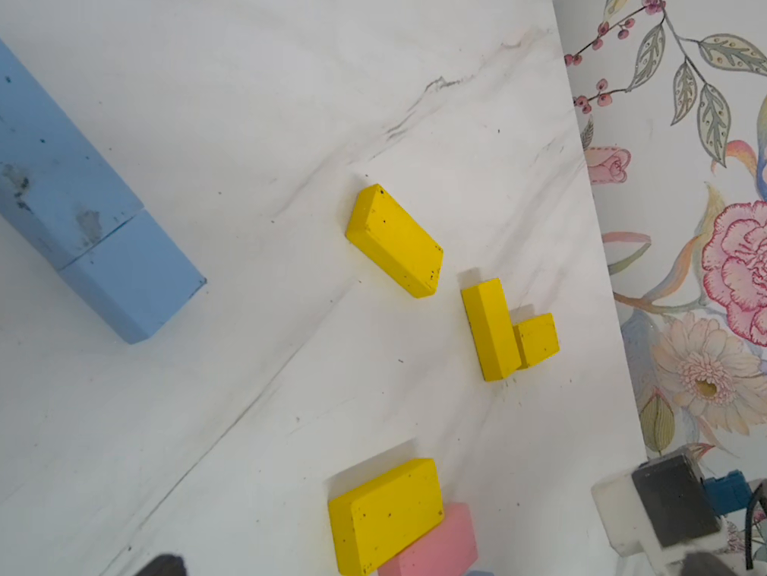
Query: When the light blue block at pixel (136, 280) is dragged toward the photo's centre, which side of it trails, left or right?
Result: Left
Query: Suppose a caption reads 'the yellow block at pixel (384, 232) appears on the right side of the light blue block at pixel (136, 280)'. Is the caption correct?
Result: Yes
Query: Suppose a lens blur is added that grows stronger with distance from the camera. Which of the yellow block at pixel (384, 232) or the light blue block at pixel (136, 280) would be less blurred?
Result: The light blue block
